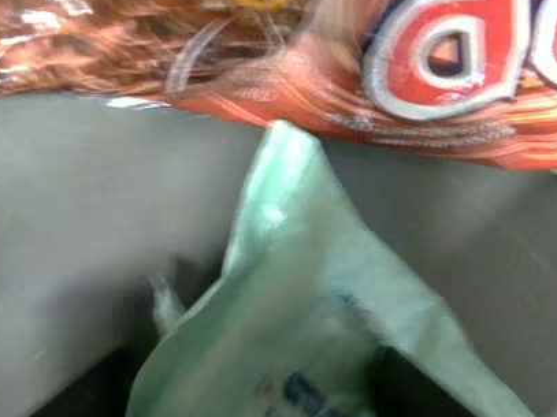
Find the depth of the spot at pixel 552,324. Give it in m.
It's about 0.131 metres away.
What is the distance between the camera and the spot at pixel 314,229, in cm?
Looks like 8.7 centimetres.
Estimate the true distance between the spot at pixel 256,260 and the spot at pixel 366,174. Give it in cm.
Estimated: 3.3 centimetres.
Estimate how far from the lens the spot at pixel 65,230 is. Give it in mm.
80 millimetres.
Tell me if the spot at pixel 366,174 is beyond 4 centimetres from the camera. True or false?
true
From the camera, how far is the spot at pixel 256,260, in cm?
Around 8.4 centimetres.
